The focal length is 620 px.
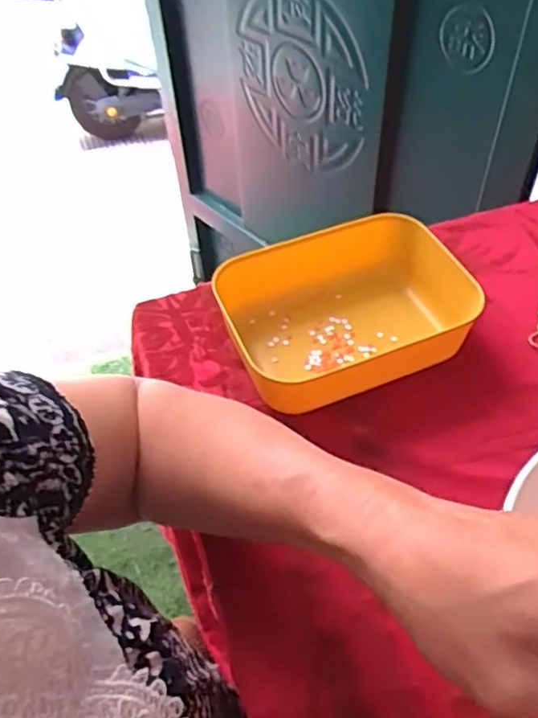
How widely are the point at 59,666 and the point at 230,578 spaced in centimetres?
17.0

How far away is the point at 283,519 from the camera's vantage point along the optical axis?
279mm

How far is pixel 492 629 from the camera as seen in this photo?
0.664 ft

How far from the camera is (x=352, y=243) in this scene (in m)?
0.540

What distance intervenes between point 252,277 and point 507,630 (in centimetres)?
37.9

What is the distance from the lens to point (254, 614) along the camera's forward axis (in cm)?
38.7

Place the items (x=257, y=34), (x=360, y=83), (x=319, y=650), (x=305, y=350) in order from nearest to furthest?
(x=319, y=650) → (x=305, y=350) → (x=360, y=83) → (x=257, y=34)

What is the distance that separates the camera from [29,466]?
27.8cm

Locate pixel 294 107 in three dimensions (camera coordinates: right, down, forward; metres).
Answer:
(0.039, -0.382, 0.944)

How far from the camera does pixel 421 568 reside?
0.219 metres

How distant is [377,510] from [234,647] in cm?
18.9

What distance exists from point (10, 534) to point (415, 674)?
245mm

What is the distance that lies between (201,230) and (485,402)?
98.3 centimetres

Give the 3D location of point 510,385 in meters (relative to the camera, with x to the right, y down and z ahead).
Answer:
(0.194, 0.021, 0.497)

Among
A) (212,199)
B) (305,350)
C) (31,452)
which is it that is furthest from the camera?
(212,199)

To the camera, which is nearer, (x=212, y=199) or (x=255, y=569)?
(x=255, y=569)

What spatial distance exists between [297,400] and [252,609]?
0.477ft

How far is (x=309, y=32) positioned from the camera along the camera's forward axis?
34.19 inches

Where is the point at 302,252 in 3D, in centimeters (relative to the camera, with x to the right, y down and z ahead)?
(2.9, -9.1, 53.4)

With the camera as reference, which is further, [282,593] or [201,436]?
[282,593]

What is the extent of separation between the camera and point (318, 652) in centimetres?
37.3

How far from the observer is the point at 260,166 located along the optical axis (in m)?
1.117

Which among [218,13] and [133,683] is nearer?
[133,683]
